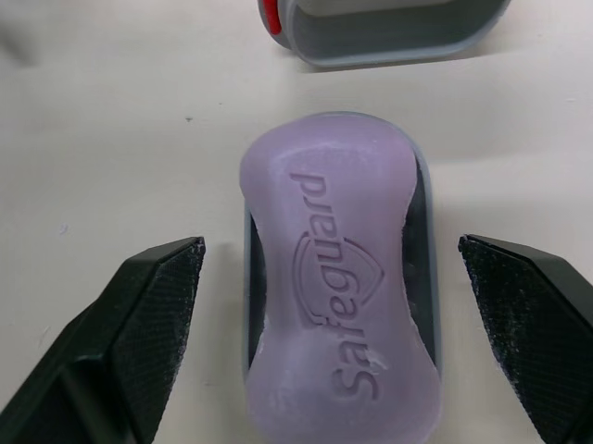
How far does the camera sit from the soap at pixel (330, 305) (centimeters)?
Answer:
8.2 cm
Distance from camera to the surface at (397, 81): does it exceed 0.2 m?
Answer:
nope
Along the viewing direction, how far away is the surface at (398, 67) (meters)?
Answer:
0.128 m
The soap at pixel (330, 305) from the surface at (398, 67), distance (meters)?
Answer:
0.091 m
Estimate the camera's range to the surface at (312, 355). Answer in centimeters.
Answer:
8.1 cm
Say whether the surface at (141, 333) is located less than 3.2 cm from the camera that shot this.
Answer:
nope
